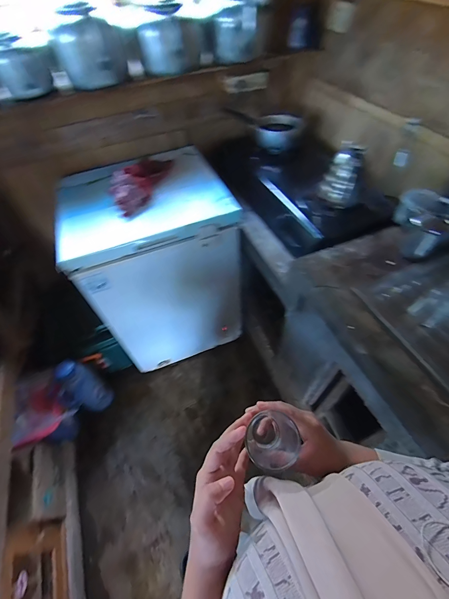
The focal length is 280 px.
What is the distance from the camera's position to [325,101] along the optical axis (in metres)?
1.180

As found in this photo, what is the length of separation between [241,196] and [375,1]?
2.389 ft

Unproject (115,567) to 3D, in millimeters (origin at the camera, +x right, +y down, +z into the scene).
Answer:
(-401, 984, 1029)

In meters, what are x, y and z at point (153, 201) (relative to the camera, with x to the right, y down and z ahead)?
(-0.243, -0.335, 0.961)

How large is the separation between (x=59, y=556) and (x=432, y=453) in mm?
1219

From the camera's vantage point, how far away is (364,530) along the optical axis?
218 mm

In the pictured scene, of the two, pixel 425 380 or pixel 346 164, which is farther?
pixel 346 164

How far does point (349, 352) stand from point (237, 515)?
431mm

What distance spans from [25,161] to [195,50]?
2.490ft

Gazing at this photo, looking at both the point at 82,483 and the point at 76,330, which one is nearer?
the point at 82,483

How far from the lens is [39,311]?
1.383 m

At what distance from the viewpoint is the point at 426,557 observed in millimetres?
203

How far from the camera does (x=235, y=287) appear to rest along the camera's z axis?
1.317m

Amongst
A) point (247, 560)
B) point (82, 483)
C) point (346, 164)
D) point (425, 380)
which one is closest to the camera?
point (247, 560)

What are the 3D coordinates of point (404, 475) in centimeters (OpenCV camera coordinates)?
(17.3, 16.9, 26.9)

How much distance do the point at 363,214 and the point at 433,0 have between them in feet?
1.733

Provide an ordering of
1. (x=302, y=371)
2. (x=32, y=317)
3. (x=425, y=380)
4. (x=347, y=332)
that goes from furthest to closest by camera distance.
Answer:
(x=32, y=317)
(x=302, y=371)
(x=347, y=332)
(x=425, y=380)

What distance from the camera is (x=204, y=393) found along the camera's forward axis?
55.54 inches

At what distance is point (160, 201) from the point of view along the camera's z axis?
100.9cm

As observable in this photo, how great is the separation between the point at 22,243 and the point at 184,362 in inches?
36.81

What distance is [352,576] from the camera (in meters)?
0.190

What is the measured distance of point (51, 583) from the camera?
911mm

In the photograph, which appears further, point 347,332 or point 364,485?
point 347,332
